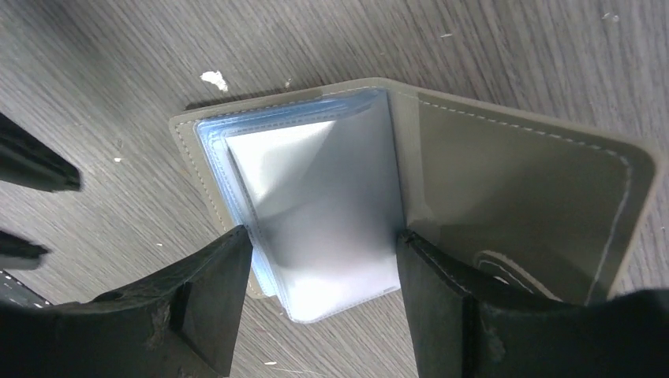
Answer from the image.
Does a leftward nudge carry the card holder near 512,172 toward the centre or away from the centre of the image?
Toward the centre.
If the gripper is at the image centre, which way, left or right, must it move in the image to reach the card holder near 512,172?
Right.
